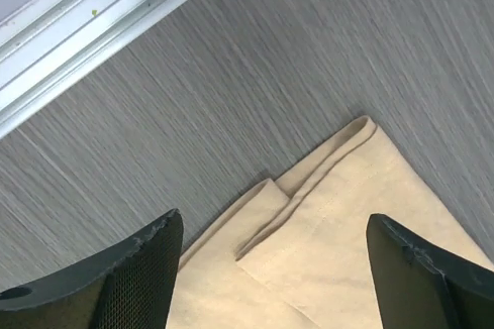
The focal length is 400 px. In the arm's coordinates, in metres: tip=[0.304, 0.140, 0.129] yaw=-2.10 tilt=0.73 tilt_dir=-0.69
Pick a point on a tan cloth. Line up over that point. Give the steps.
Tan cloth: at (273, 303)
Spot straight below the gripper: (255, 173)
Gap right in the picture ≈ 0.012 m
Gap up in the picture ≈ -0.095 m
Picture right, in the arm's axes = (cos(yaw), sin(yaw)) = (cos(-2.10), sin(-2.10)) = (-0.505, -0.863)
Picture up, in the arm's axes = (-sin(yaw), cos(yaw)) = (0.863, -0.505)
Move = gap right · picture right + gap up · picture up = 0.012 · (-0.505, -0.863) + (-0.095) · (0.863, -0.505) = (-0.088, 0.038) m
New position = tip + move = (0.304, 0.140) + (-0.088, 0.038) = (0.216, 0.178) m
Length of the move = √((-0.088)² + 0.038²) = 0.096 m
Lined up to begin with (within 0.02 m)? 0.096 ≥ 0.02, so no
